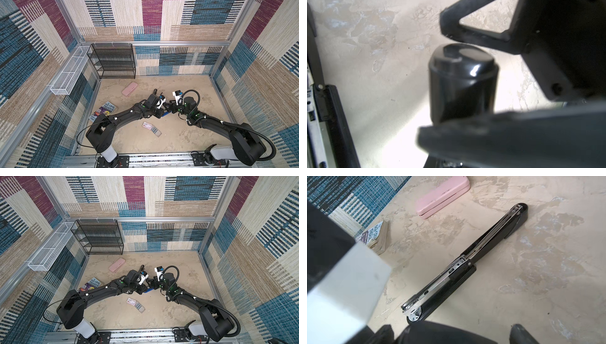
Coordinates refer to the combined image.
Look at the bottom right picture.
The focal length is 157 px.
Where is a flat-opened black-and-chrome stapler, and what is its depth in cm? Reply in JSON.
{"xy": [466, 263], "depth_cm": 27.0}
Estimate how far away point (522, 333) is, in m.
0.08
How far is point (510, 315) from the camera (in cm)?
21.9
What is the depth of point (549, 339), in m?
0.19
